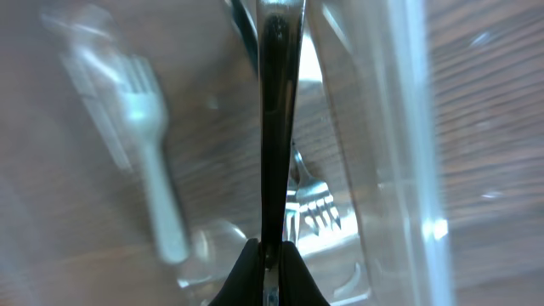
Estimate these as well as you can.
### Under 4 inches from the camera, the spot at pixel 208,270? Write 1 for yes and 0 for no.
0

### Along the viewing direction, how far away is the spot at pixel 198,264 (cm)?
Approximately 23.9 centimetres

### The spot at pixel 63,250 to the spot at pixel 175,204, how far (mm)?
Approximately 110 millimetres

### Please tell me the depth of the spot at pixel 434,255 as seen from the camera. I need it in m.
Approximately 0.236 metres

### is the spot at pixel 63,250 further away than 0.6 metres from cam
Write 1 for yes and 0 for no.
0

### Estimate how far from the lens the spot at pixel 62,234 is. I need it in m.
Approximately 0.228 metres

